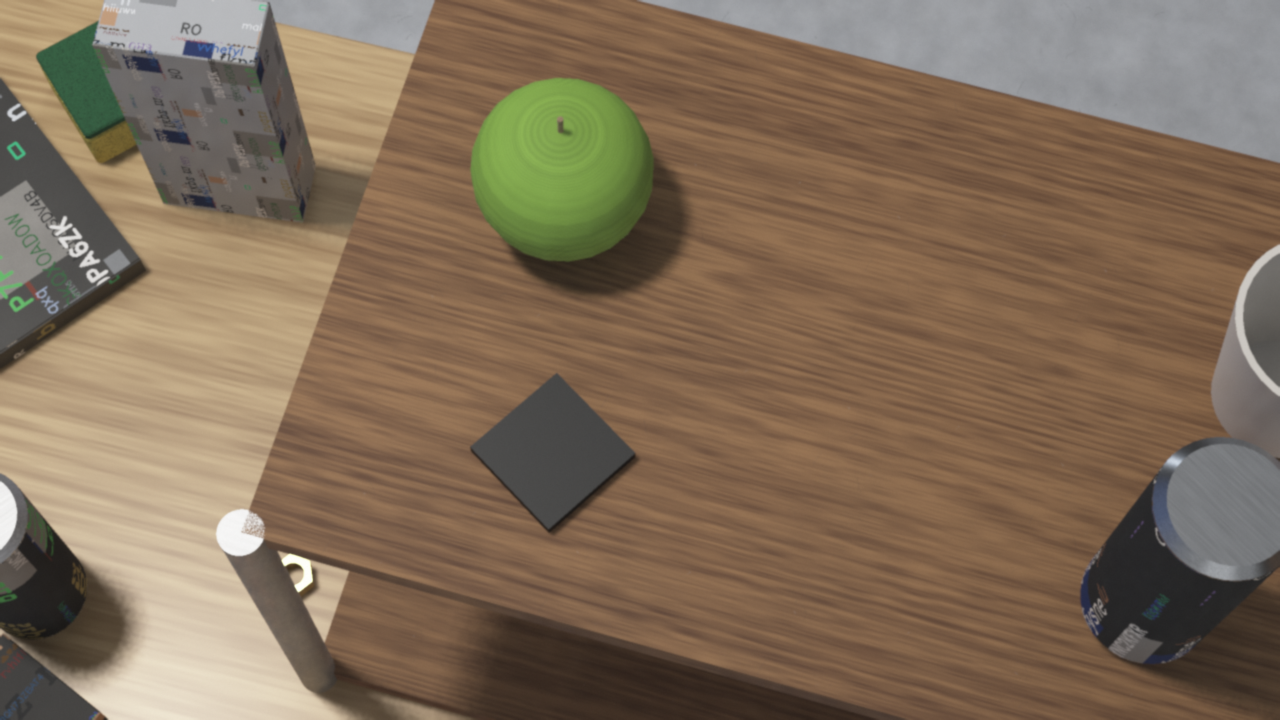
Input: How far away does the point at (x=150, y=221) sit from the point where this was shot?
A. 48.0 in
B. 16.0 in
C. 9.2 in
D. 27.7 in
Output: A
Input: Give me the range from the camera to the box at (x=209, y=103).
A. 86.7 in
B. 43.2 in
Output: B
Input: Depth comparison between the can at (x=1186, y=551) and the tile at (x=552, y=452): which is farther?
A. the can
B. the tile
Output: B
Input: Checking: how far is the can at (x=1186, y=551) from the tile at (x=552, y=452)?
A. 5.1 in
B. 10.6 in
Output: B
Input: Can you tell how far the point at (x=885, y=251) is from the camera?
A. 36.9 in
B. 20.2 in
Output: A
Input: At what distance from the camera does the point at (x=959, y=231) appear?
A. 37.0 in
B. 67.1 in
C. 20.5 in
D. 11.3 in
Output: A
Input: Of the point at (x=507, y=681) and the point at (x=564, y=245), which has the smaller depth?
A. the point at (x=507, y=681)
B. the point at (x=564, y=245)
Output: B
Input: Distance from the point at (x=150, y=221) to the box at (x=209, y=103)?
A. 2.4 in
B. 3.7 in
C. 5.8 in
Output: C
